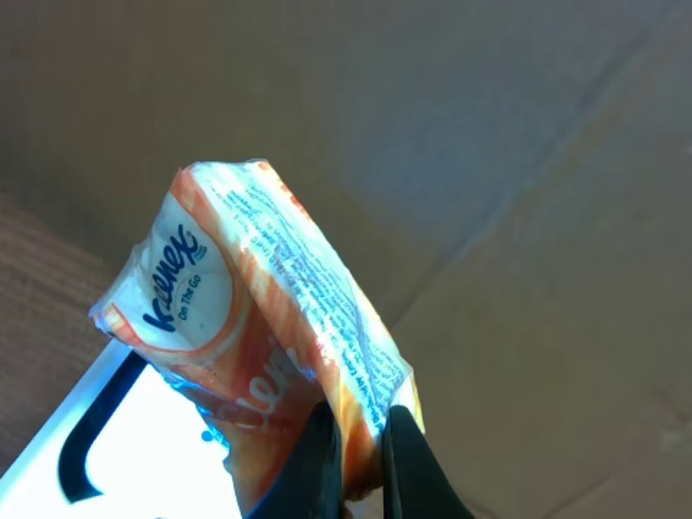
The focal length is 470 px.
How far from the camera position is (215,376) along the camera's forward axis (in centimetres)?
10.1

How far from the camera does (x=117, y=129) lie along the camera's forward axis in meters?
0.242

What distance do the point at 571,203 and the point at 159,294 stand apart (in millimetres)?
156

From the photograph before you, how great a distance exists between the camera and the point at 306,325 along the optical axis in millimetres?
84

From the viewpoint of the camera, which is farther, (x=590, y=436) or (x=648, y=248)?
(x=590, y=436)

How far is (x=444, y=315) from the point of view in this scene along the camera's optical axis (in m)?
0.223

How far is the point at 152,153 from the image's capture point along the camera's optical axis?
24.1 cm

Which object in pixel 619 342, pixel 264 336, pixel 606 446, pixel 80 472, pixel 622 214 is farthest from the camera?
pixel 606 446

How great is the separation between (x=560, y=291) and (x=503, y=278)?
2.5 cm

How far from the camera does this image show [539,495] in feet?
0.830

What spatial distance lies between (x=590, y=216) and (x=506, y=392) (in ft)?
0.325

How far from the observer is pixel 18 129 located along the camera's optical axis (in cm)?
26.4

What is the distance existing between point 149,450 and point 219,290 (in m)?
0.073

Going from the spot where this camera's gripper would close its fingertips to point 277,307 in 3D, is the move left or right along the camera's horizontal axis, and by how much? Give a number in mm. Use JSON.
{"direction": "left", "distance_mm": 18}

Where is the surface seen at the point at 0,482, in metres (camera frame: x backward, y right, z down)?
(-0.122, -0.086, 0.056)

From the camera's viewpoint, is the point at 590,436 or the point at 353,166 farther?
the point at 590,436

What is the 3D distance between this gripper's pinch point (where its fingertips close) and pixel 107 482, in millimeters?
82

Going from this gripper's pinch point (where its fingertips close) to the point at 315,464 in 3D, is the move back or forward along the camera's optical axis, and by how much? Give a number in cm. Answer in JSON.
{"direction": "back", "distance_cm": 2.6}

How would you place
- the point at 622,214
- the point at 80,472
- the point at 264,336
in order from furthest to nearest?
the point at 622,214, the point at 80,472, the point at 264,336

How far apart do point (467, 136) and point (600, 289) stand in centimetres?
8.7

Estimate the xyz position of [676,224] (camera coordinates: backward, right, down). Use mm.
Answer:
(-173, 129, -14)

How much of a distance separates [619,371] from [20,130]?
0.331m

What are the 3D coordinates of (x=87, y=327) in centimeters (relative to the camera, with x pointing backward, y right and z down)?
(-23.4, -12.5, 3.3)

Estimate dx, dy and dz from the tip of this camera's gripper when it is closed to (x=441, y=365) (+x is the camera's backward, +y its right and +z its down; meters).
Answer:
(-0.142, 0.043, 0.020)

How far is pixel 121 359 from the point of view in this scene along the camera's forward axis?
0.470 feet

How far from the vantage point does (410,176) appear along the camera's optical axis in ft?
0.657
